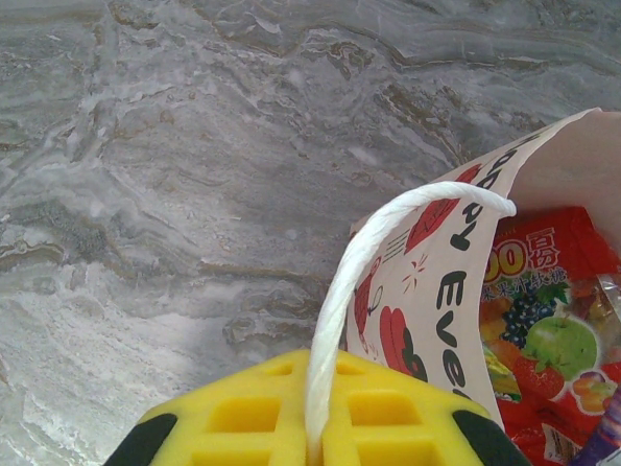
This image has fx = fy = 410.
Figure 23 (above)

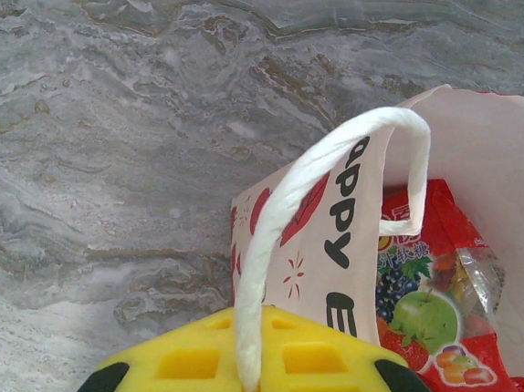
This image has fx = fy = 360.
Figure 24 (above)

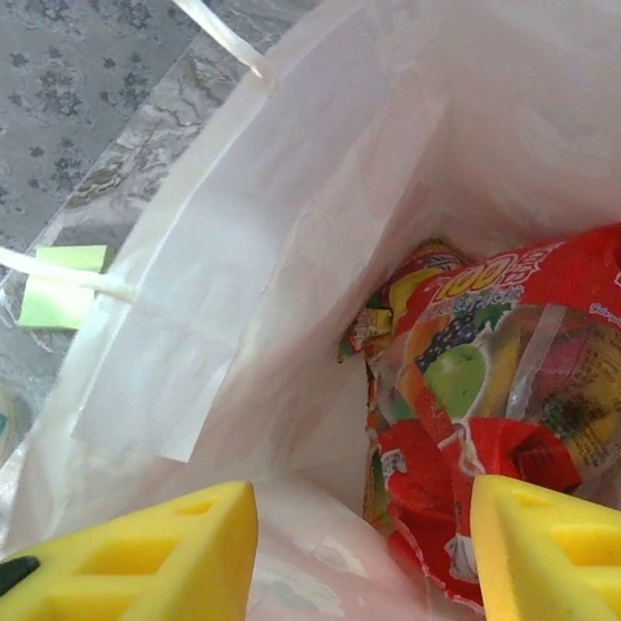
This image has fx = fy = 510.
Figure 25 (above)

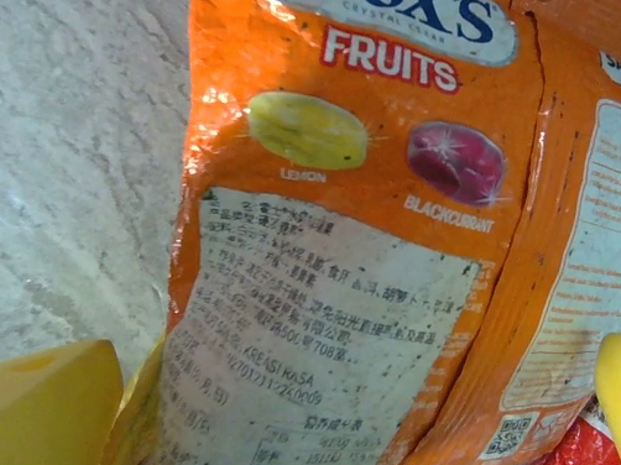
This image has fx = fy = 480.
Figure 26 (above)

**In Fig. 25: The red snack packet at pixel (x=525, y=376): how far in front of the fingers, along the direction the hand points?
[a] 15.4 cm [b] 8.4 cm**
[b]

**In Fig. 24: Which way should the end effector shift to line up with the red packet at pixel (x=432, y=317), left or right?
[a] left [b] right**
[b]

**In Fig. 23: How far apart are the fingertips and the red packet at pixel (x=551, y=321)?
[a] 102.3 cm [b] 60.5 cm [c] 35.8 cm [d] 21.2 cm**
[d]

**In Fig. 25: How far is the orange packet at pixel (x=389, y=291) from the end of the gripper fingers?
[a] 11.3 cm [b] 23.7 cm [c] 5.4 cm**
[b]

